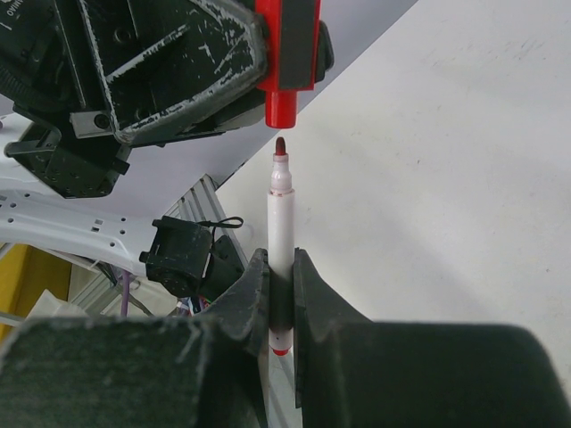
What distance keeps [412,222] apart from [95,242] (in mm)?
367

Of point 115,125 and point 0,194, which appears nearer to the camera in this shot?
point 115,125

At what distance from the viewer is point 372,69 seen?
606mm

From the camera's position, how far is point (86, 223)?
397 millimetres

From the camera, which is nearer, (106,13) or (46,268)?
(106,13)

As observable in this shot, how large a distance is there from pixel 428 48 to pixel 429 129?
0.18 m

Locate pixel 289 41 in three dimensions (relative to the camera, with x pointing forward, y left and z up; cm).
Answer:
(8.7, -0.1, 4.4)

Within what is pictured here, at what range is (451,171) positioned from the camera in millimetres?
409

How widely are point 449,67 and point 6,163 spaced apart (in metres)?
0.54

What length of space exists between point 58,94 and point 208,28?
6.65 inches

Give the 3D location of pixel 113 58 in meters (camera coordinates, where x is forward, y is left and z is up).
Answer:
(0.131, 0.066, 0.060)

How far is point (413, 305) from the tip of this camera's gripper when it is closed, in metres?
0.26

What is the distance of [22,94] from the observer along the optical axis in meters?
0.20

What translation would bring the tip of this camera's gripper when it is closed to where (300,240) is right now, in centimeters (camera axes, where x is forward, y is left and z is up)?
(34.3, -2.0, -1.6)

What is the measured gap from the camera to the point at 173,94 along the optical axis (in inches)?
4.93

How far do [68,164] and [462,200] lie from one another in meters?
0.38

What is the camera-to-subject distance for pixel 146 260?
0.40 meters

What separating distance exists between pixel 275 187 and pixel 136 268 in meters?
0.35

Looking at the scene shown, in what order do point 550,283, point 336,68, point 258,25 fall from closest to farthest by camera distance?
point 258,25 → point 550,283 → point 336,68

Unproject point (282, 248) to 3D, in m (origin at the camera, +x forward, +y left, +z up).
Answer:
(0.118, 0.002, -0.011)

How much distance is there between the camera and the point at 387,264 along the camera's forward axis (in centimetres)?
39.5

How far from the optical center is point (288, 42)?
8.7cm

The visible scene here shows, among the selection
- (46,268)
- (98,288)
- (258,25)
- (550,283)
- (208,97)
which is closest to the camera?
(258,25)

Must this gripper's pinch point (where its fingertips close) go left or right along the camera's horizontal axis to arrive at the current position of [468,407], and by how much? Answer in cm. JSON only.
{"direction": "right", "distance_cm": 1.7}

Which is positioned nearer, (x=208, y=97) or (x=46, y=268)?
(x=208, y=97)

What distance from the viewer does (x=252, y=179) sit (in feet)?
2.10

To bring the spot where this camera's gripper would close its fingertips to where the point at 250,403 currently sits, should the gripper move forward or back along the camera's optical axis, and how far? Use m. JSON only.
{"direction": "back", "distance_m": 0.088}
